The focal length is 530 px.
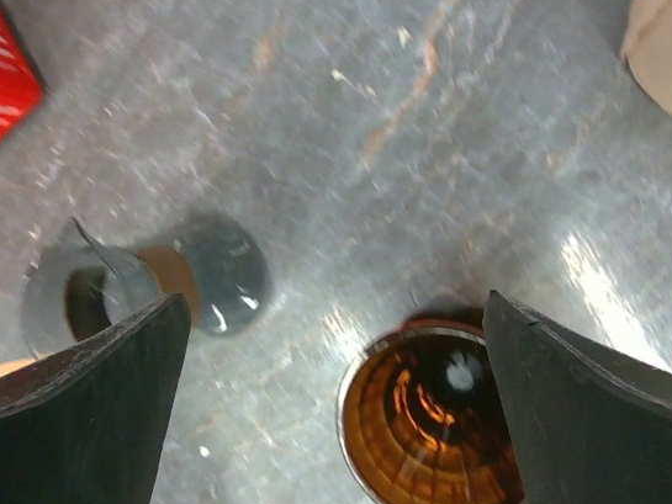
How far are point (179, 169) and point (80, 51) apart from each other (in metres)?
0.128

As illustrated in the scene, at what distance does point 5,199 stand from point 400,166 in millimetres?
336

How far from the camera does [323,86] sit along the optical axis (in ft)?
1.136

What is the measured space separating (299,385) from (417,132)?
0.188 m

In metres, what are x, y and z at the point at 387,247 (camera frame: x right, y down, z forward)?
(0.033, -0.003, 0.341)

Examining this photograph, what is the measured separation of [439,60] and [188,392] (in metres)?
0.294

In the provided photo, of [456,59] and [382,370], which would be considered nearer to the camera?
[382,370]

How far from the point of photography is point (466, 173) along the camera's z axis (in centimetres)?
32.1

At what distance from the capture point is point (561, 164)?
0.304 metres

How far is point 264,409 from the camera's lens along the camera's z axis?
15.00 inches

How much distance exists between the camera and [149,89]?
390 mm

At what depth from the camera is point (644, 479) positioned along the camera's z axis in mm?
71

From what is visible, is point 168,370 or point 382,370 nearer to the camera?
point 168,370

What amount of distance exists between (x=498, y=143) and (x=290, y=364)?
7.89 inches

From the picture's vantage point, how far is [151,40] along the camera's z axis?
1.266ft

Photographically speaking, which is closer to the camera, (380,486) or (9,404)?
(9,404)

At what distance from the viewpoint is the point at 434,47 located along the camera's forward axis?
0.321 m

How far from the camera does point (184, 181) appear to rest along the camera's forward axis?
1.269 feet

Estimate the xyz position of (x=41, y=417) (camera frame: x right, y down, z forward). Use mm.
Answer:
(-42, 24, 77)

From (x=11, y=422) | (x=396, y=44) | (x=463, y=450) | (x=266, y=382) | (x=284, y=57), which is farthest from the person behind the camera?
(x=266, y=382)

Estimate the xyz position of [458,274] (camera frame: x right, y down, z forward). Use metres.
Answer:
(0.076, 0.014, 0.328)

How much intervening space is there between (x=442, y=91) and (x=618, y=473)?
278 millimetres

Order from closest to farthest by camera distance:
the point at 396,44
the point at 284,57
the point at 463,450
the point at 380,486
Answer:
the point at 380,486
the point at 463,450
the point at 396,44
the point at 284,57
